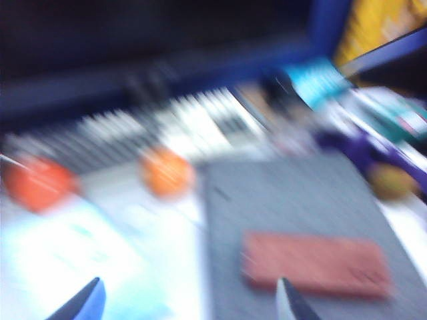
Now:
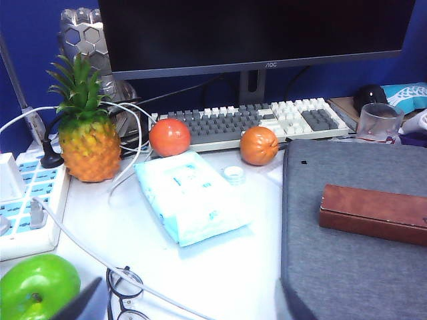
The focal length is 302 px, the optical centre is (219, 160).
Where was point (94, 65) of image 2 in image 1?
out of view
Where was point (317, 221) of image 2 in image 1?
[244, 283]
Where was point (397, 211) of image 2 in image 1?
[328, 265]
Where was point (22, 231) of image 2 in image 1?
out of view
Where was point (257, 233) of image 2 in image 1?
[177, 310]
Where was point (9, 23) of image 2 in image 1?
out of view
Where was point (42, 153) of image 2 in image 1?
out of view
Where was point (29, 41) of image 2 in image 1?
out of view
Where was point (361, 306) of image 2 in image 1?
out of view
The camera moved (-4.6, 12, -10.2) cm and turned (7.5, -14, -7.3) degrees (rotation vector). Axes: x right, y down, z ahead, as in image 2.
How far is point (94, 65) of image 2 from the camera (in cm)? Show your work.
In image 1: out of view, so can't triangulate
Estimated depth ≈ 56.7 cm
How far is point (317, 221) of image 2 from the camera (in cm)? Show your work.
In image 1: (244, 283)
Lens distortion: small
With the camera's turn undone = (244, 283) rotated by (-7.5, 14, 7.3) degrees = (305, 347)
Disparity in y = 347 − 221 = 126 px
Pixels from centre = 347 − 160 = 187 px
Depth = (focal length × move down − pixels from centre × move ahead) ÷ disparity = (302 × 12 − 187 × (-10.2)) ÷ 126 = (3624 − (-1907.4)) ÷ 126 = 5531.4 ÷ 126 = 43.9 cm
